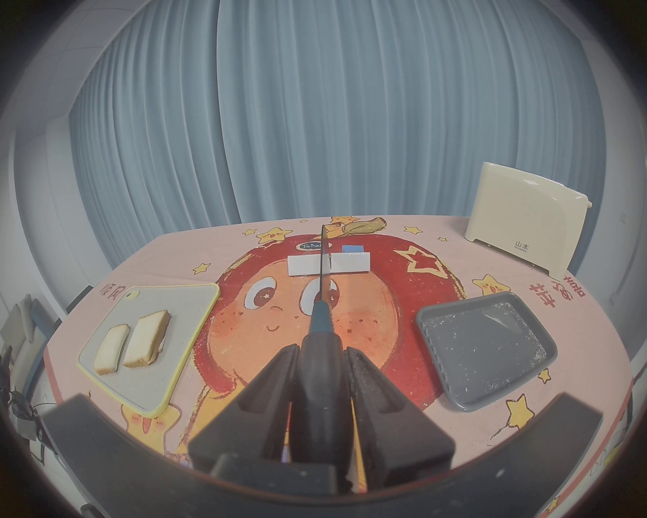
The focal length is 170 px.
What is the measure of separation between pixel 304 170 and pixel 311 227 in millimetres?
550

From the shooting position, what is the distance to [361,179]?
801 millimetres

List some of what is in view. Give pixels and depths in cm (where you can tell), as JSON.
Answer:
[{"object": "dark grey tray", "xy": [486, 348]}, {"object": "white strip", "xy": [348, 264], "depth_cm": 23.9}, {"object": "knife", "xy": [322, 318], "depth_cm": 8.8}]

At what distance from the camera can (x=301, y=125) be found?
682 millimetres

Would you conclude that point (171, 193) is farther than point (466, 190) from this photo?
Yes

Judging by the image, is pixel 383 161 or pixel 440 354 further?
pixel 383 161

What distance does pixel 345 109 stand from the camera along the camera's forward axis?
0.624 metres

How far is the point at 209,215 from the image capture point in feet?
3.274

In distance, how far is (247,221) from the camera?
961mm

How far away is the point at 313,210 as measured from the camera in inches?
36.39

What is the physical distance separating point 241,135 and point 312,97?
40.2 cm

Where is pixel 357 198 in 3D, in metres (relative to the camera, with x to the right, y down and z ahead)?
(0.174, -0.308, 0.857)

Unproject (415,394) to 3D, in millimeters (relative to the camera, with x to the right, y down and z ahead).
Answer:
(72, 107, 107)

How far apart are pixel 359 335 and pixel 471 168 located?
1.036 metres

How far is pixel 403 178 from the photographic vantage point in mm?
776

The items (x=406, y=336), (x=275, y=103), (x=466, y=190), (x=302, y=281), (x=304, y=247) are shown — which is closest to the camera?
(x=406, y=336)

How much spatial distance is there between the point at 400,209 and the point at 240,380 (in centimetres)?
96.1

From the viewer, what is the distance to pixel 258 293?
0.224m
